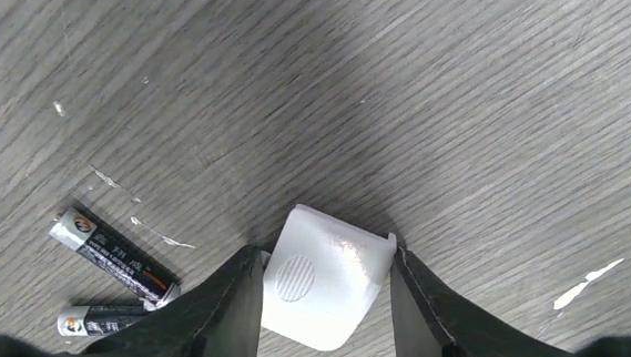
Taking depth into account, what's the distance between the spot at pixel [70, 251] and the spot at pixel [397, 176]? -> 10.7 cm
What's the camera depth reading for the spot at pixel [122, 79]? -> 12.9 cm
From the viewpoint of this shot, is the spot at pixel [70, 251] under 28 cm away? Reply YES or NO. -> YES
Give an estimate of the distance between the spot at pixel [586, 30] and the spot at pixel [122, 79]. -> 11.7 cm
